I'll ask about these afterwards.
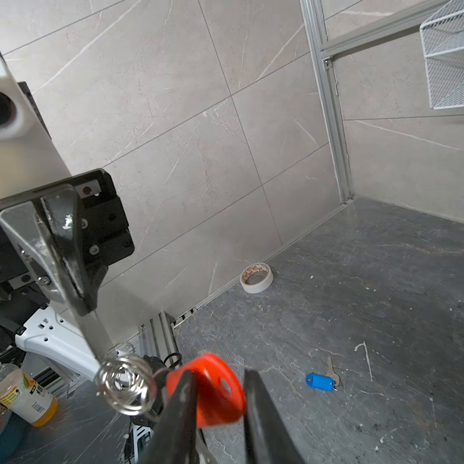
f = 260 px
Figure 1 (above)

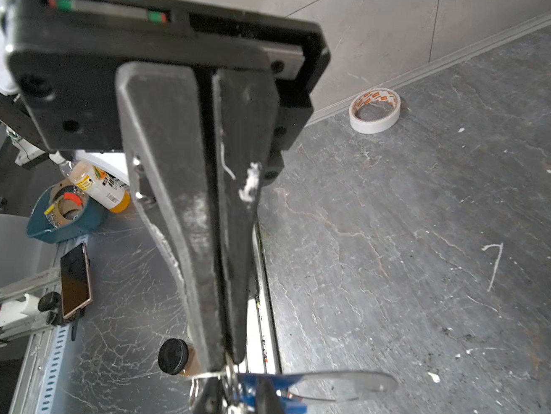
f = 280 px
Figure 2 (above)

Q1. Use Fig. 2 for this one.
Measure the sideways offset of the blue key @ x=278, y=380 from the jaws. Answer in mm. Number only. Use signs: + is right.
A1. +14

